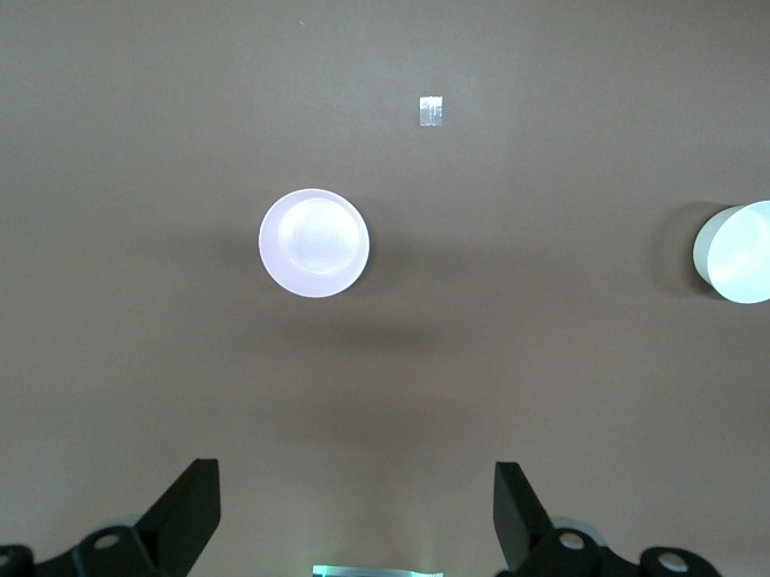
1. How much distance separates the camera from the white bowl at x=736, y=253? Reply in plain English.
Depth: 55.9 cm.
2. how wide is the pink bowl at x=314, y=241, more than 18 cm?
No
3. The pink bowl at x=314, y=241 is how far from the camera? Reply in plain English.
I'd say 55.0 cm.
